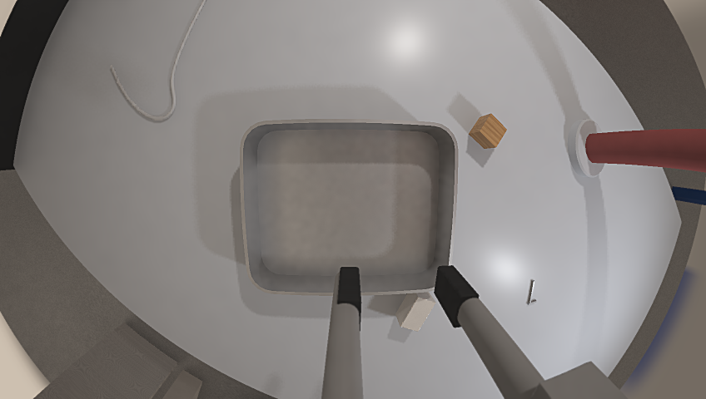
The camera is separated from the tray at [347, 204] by two hundred eighty-four millimetres.
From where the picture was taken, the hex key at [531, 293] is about three hundred ten millimetres away.
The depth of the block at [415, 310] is two hundred seventy-five millimetres.
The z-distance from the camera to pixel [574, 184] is two hundred ninety-eight millimetres.
